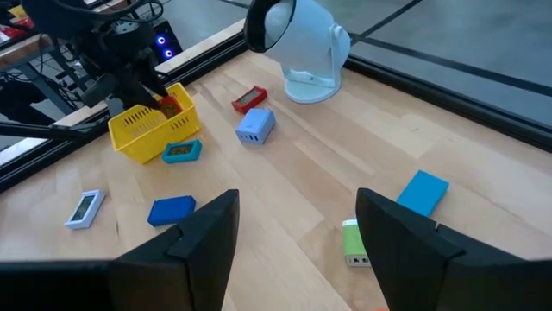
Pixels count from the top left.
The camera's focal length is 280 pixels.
Depth check: which is nearer the camera, the point at [260, 252] or the point at [100, 197]? Reply in plain English.
I'd say the point at [260, 252].
distance from camera to the point at [294, 115]? Reply in plain English.
It's 48.2 centimeters away.
From where this photo was taken, how far away is the point at [138, 274]? Reply in plain English.
Estimated at 4.2 centimeters.
How far from the point at [100, 197] is the point at [15, 58]? Reply in plain English.
Around 152.4 centimeters, point to point.
Give me the depth of the point at [496, 158]. Reply in plain English.
The point at [496, 158] sits about 33.0 centimeters away.
